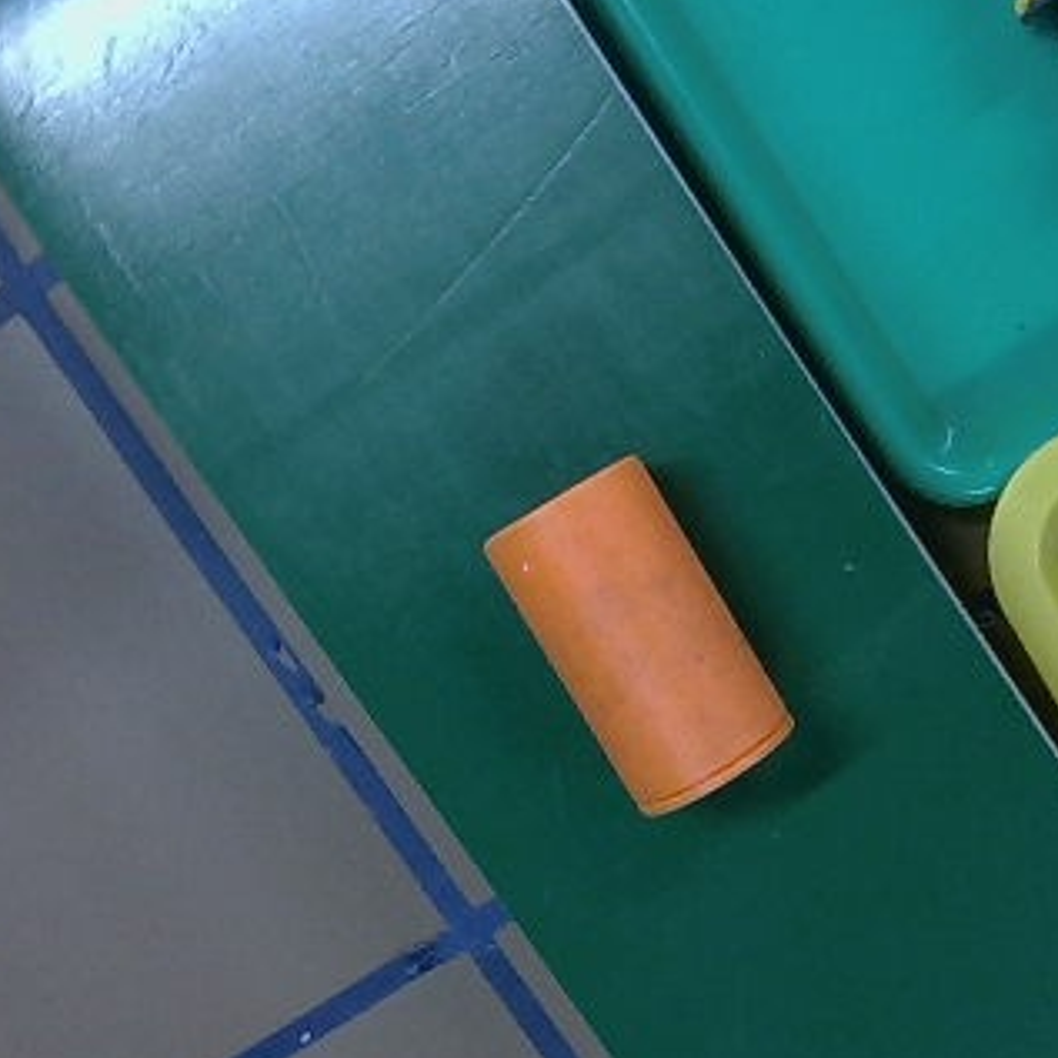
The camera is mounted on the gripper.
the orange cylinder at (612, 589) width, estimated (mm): 44
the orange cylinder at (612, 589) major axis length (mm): 81
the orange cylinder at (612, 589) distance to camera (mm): 378
